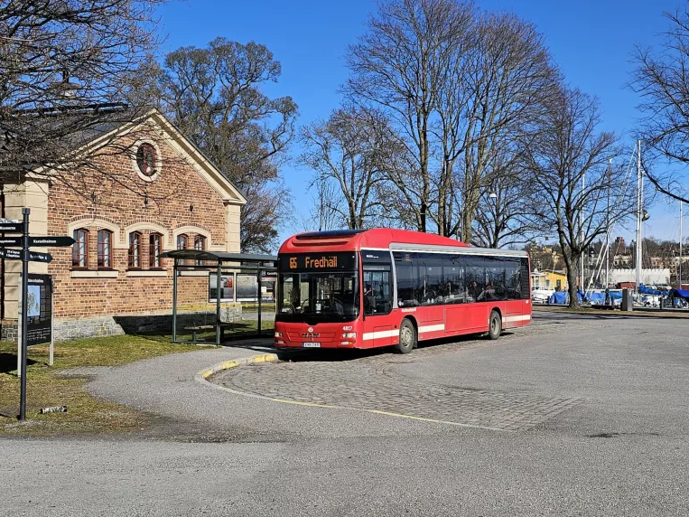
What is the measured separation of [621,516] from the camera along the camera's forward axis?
18.6 feet

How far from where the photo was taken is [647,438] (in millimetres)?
8762

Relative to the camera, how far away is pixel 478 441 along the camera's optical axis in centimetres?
870

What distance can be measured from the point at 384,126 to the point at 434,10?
5522mm

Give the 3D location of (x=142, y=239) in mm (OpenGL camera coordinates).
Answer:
(-6515, 625, -25232)

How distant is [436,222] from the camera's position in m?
36.0

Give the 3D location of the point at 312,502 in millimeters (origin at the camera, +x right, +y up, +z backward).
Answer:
(-248, -1910, -6123)

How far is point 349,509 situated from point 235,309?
2414 centimetres

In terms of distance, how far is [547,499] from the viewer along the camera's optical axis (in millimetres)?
6145

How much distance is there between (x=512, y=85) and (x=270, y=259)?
15.8m

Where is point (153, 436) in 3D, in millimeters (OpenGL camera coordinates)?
(-2249, -2095, -9236)

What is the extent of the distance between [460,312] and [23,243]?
1536 cm

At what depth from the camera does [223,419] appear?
1027 centimetres

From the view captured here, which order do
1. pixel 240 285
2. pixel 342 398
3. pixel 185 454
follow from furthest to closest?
pixel 240 285 > pixel 342 398 > pixel 185 454

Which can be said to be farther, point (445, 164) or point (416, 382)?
point (445, 164)

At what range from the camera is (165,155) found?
25339 mm

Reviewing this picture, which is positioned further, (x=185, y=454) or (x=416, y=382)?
(x=416, y=382)

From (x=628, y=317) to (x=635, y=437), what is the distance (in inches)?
1266

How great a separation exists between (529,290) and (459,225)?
9578 mm

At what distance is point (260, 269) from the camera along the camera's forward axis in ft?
78.0

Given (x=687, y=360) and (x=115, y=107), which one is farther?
(x=687, y=360)

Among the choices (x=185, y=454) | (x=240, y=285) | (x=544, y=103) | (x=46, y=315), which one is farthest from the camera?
(x=544, y=103)

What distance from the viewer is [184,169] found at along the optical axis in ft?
87.1
